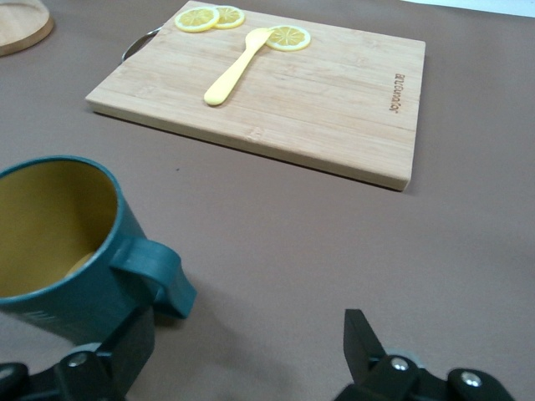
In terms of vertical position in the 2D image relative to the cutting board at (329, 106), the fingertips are further down.
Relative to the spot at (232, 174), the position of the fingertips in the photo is lower.
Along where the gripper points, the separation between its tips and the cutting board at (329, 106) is 180 mm.
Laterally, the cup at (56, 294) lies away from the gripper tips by 81 mm left.
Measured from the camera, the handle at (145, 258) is 156 mm away.
